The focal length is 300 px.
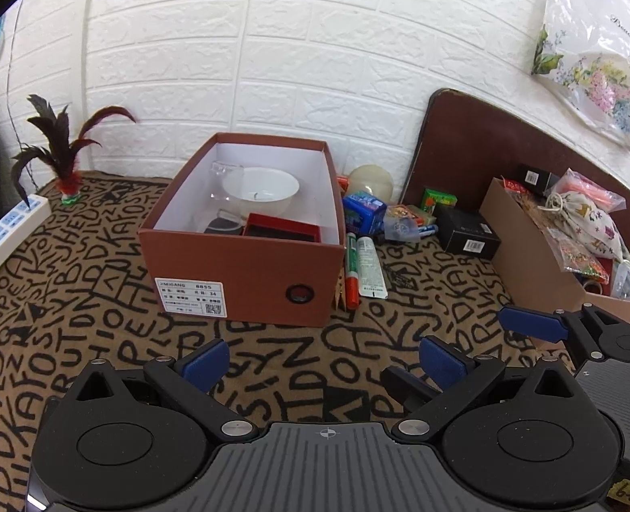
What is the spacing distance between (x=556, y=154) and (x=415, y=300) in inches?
17.91

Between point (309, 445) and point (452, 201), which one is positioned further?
point (452, 201)

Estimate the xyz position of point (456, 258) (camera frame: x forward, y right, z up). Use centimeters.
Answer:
(45.5, 23.0, -0.3)

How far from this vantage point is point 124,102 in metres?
0.422

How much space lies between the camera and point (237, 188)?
0.463 m

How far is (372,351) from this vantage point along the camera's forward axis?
0.980ft

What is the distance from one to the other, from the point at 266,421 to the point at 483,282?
372mm

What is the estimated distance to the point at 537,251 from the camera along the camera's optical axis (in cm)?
35.1

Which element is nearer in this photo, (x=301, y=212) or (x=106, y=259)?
(x=106, y=259)

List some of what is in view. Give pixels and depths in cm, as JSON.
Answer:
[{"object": "red tray", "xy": [283, 231], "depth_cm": 42.1}, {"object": "open brown shoebox", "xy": [249, 273], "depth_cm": 26.0}, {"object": "letter-printed tablecloth", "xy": [92, 277], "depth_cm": 30.3}, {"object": "white bowl", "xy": [261, 191], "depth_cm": 48.3}]

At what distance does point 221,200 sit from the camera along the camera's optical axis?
471 millimetres

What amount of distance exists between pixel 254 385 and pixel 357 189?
0.380 metres

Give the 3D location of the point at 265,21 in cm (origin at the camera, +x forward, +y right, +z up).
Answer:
(35.9, -8.0, 36.6)

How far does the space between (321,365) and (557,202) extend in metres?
0.372

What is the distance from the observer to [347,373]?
0.275 m

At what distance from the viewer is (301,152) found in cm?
47.3

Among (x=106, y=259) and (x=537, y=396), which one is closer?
(x=537, y=396)

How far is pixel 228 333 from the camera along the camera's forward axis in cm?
29.0
